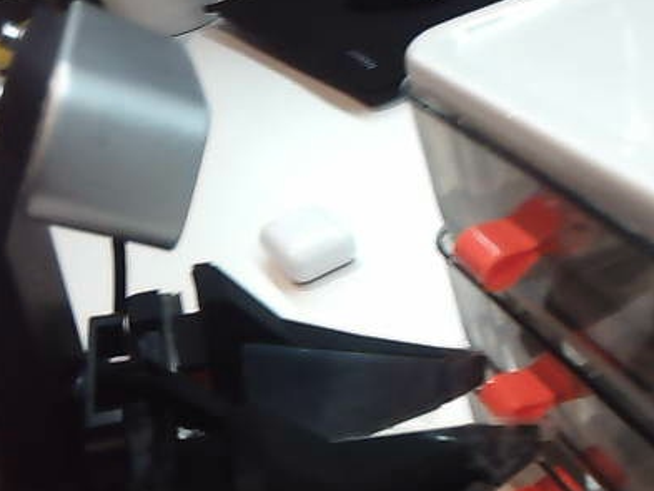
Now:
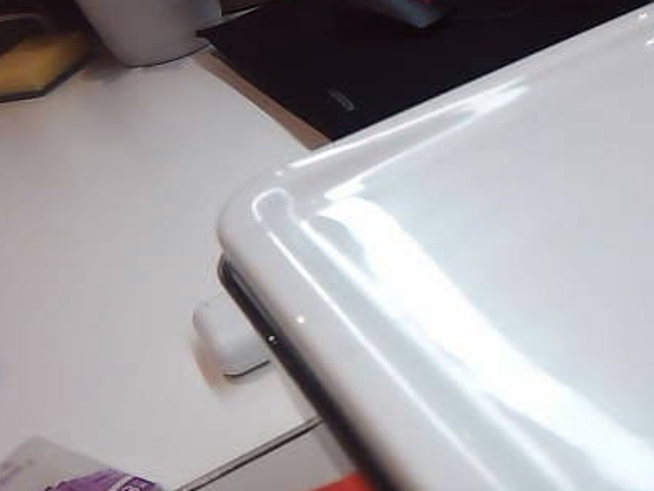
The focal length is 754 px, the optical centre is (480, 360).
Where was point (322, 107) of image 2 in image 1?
[341, 69]
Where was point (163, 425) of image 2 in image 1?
hidden
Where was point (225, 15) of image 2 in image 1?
out of view
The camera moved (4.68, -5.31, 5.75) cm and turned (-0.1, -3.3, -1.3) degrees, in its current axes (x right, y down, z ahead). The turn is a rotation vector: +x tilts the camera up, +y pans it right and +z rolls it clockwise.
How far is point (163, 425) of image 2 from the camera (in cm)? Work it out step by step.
In image 1: hidden, so can't triangulate
Estimated depth ≈ 35.4 cm
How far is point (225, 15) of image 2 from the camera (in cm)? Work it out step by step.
In image 1: out of view, so can't triangulate
Estimated depth ≈ 83.4 cm
